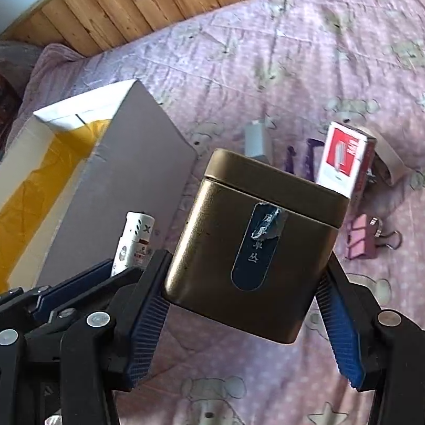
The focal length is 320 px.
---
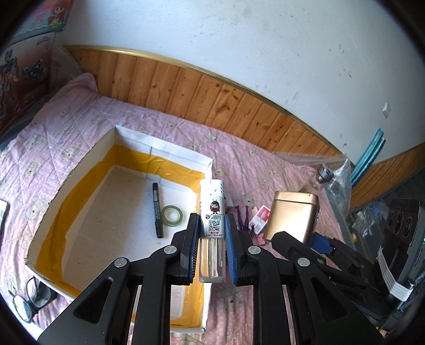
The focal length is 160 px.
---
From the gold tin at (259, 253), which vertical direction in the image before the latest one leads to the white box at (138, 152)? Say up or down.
Up.
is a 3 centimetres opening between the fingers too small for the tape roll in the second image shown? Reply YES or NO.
YES.
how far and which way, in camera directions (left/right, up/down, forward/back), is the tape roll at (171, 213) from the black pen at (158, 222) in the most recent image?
Right by 2.0 centimetres, then up by 1.0 centimetres, then forward by 3.5 centimetres.
